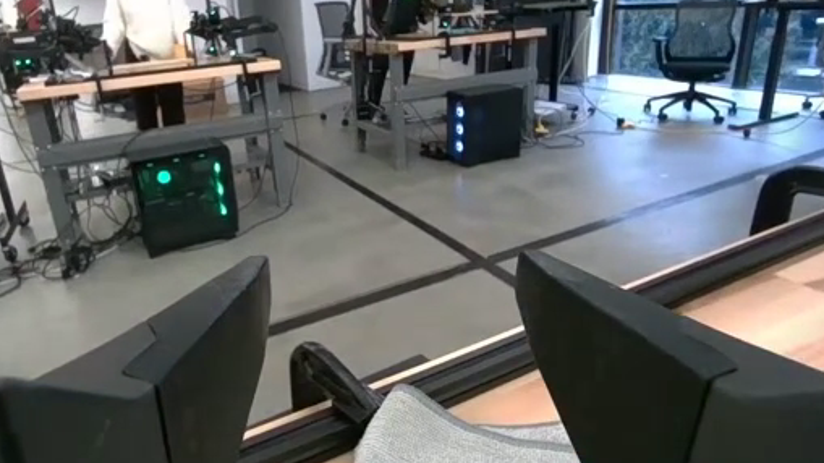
- fingertips to the grey cloth @ (418,439) along approach axis: 0.12 meters
- lateral correction for the grey cloth @ (418,439): right
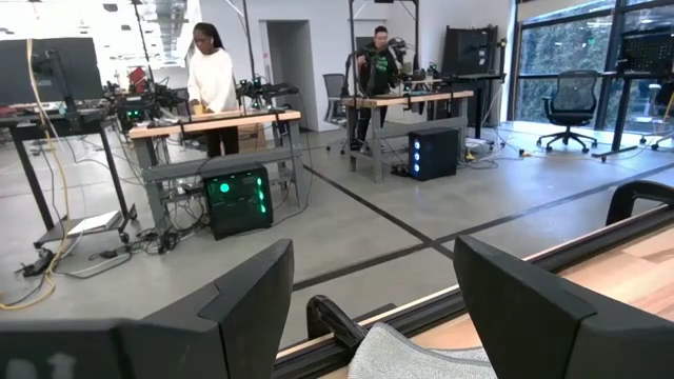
- fingertips to the grey cloth @ (390,358) along approach axis: 0.12 meters
- lateral correction for the grey cloth @ (390,358): right
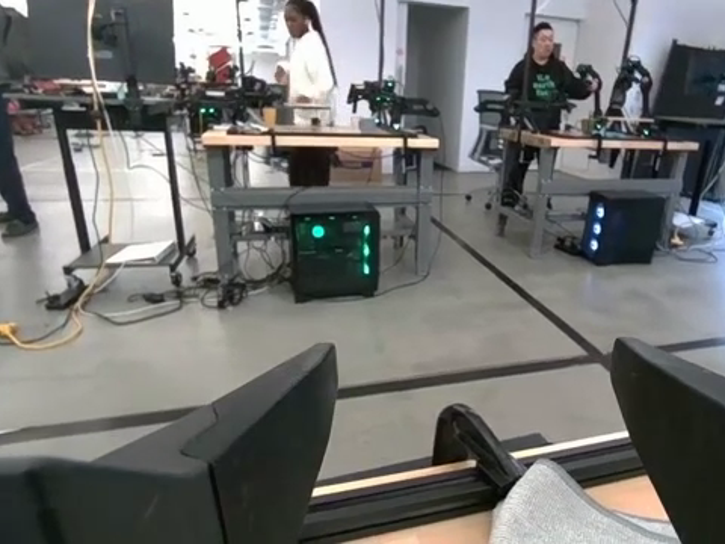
- fingertips to the grey cloth @ (549,514) along approach axis: 0.12 meters
- lateral correction for the grey cloth @ (549,514): right
